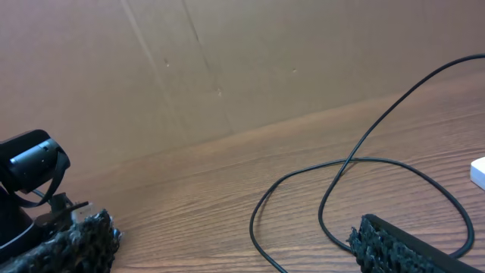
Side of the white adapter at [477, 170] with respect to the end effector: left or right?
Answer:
right
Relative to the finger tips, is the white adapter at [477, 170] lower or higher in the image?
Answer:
higher
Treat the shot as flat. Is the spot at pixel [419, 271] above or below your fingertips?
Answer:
below
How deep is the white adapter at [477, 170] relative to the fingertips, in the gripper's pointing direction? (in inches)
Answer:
6.6
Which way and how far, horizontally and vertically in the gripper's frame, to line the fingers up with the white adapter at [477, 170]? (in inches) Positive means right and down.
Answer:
10.6, 3.2
